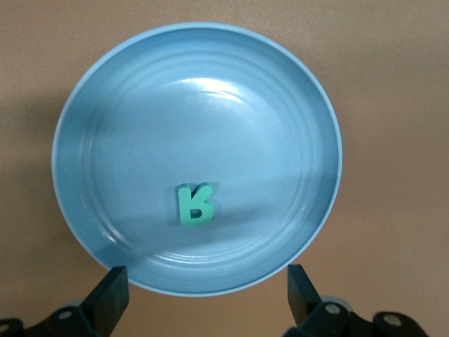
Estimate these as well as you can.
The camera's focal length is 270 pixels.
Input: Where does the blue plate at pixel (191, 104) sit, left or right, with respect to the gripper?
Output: left
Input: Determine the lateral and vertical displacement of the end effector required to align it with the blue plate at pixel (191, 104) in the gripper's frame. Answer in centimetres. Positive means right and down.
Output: (-1.3, -10.1)
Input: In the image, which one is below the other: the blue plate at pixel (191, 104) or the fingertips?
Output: the fingertips
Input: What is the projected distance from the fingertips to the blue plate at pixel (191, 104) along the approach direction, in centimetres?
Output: 3.7
